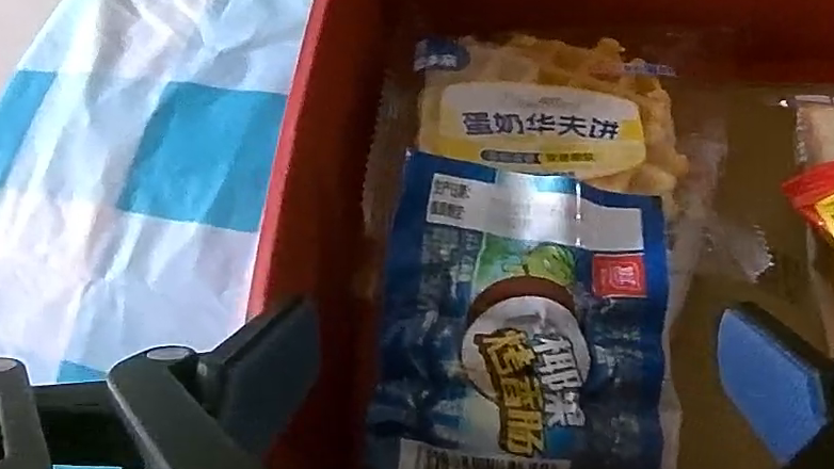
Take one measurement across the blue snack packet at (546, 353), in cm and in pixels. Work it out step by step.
Real span ≈ 6.9 cm
Opposite edges: (380, 338), (667, 364)
Span in the image = √((667 - 380)² + (364 - 338)²) = 288 px
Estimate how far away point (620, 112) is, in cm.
22.5
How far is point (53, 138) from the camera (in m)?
0.265
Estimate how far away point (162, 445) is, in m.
0.074
